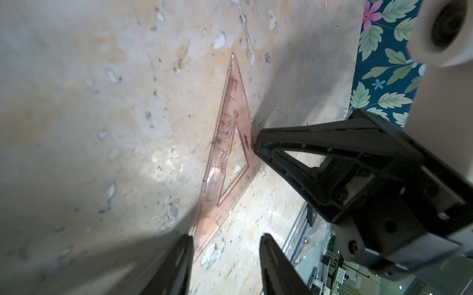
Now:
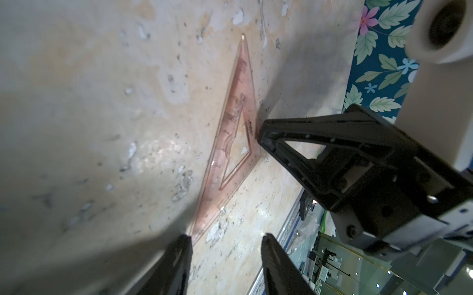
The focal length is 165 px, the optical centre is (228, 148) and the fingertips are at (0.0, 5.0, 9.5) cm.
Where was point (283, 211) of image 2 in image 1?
[288, 220]
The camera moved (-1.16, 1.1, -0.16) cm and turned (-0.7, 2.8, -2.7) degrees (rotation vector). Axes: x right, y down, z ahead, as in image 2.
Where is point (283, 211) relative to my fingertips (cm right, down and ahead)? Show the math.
Match in image 1: (288, 220)
Lens distortion: small
With the camera's turn undone = (288, 220) rotated by (0.7, -2.8, 2.7) degrees = (275, 219)
Parallax in x = 275 - 283 = -8 px, too small to triangulate
Estimated depth ~ 24.6 cm
Right of the camera ~ 8.3 cm
Down from the camera ~ 8.8 cm
From the fingertips = (right, down, depth) - fingertips = (8.3, 8.8, 24.6) - (0.0, 5.0, 9.5) = (8.3, 3.8, 15.1) cm
Between the fingers? no
